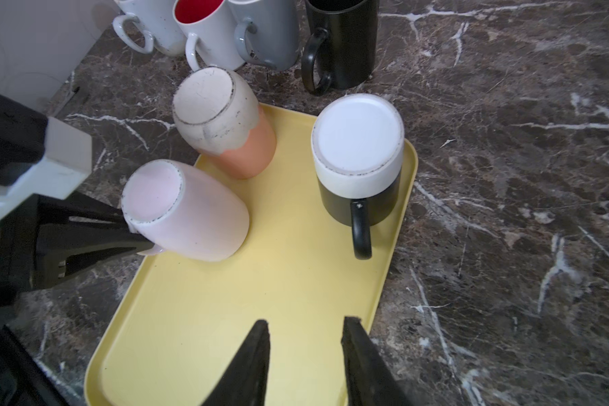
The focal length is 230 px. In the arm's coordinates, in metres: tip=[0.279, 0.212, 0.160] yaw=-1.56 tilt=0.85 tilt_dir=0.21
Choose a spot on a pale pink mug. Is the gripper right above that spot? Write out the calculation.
Pale pink mug: at (179, 207)
Going straight down, the gripper lands at: (336, 307)
Gap right in the image: about -0.112 m
Gap up in the image: about 0.074 m
Image right, in the arm's axes = (cos(yaw), sin(yaw)) = (cos(-1.56), sin(-1.56)) = (0.011, -1.000)
Image up, in the arm's axes = (-sin(yaw), cos(yaw)) = (1.000, 0.011)
Move = gap right * image right + gap up * image up = -0.112 * (0.011, -1.000) + 0.074 * (1.000, 0.011) = (0.073, 0.113) m
Target = tip + move = (0.279, 0.212) + (0.073, 0.113) = (0.352, 0.325) m
Length of the move = sqrt(0.073^2 + 0.113^2) = 0.135 m
Lined up (within 0.02 m)? 0.135 >= 0.02, so no
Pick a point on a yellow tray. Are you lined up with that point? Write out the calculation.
Yellow tray: at (294, 279)
Going straight down, the gripper lands at: (336, 307)
Gap right in the image: about -0.044 m
Gap up in the image: about 0.025 m
Image right, in the arm's axes = (cos(yaw), sin(yaw)) = (cos(-1.56), sin(-1.56)) = (0.011, -1.000)
Image up, in the arm's axes = (-sin(yaw), cos(yaw)) = (1.000, 0.011)
Move = gap right * image right + gap up * image up = -0.044 * (0.011, -1.000) + 0.025 * (1.000, 0.011) = (0.025, 0.044) m
Target = tip + move = (0.279, 0.212) + (0.025, 0.044) = (0.304, 0.256) m
Length of the move = sqrt(0.025^2 + 0.044^2) = 0.051 m
Lined up (within 0.02 m)? 0.051 >= 0.02, so no
